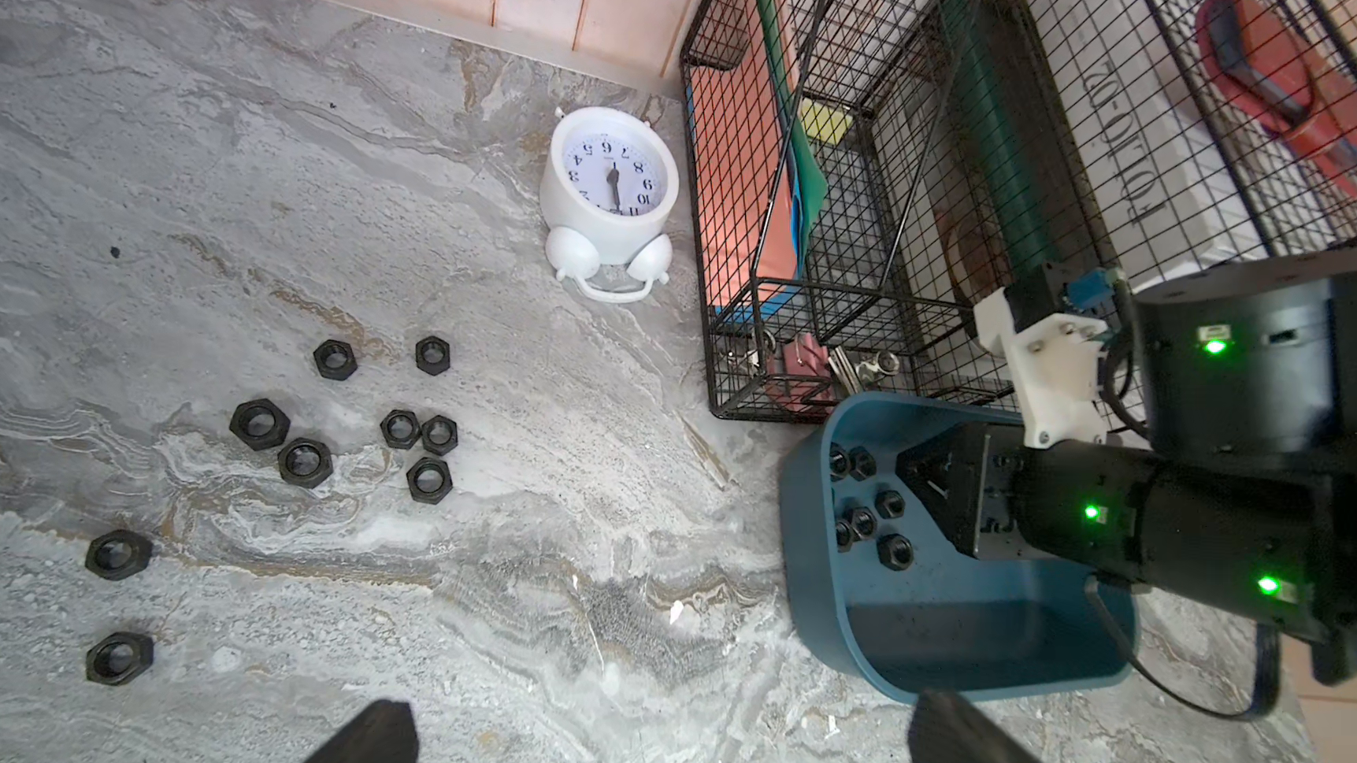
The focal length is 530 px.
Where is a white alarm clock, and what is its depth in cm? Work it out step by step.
Position in the image: (611, 168)
Opposite edges: (598, 300), (616, 110)
Apparent span = √((616 - 598)² + (300 - 110)²) = 191 px
Physical span ≈ 11.9 cm
Distance from the camera = focal length × physical span / apparent span = 530 × 11.9 / 191 = 33.0 cm
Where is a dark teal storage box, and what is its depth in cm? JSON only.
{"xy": [984, 630], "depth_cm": 37.3}
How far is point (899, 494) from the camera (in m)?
0.373
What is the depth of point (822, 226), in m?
0.437
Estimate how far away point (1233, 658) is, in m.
0.469
